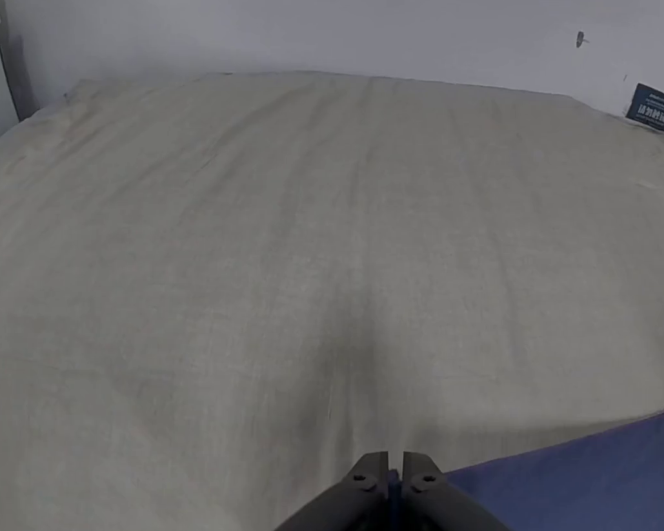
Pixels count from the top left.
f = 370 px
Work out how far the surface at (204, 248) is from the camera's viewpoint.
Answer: The camera is 0.323 m from the surface at (204, 248).
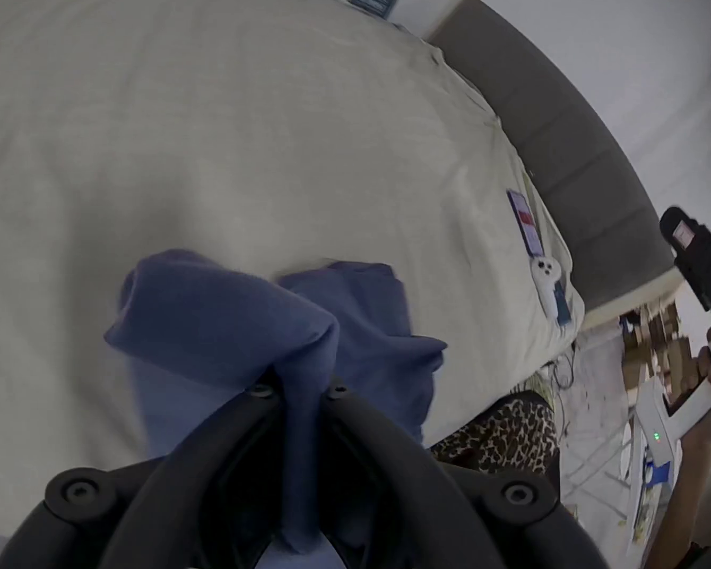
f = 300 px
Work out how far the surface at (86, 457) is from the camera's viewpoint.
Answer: The camera is 0.131 m from the surface at (86, 457).
